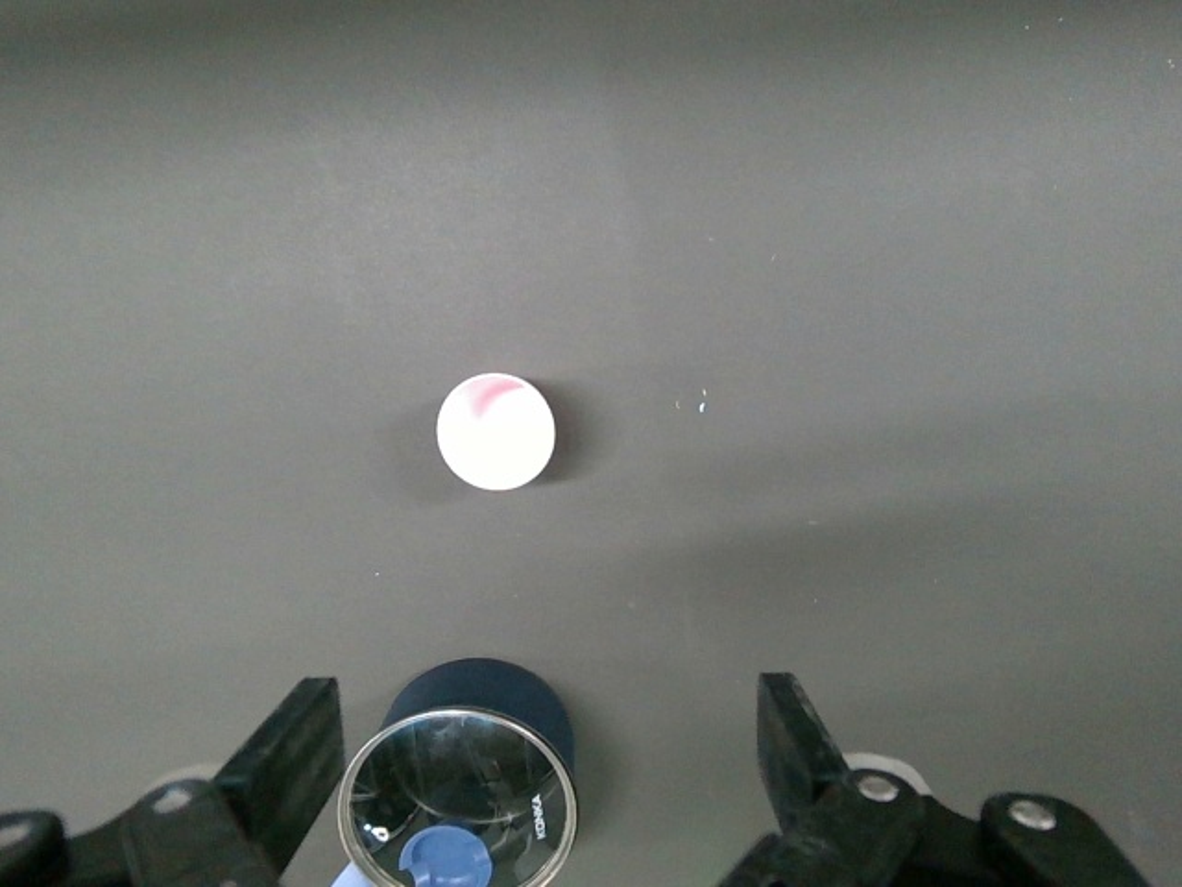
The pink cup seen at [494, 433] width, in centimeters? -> 8 centimeters
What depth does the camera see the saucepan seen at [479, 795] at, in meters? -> 0.53 meters
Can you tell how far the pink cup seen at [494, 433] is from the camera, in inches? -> 18 inches
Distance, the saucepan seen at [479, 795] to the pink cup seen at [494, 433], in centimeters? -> 27 centimeters
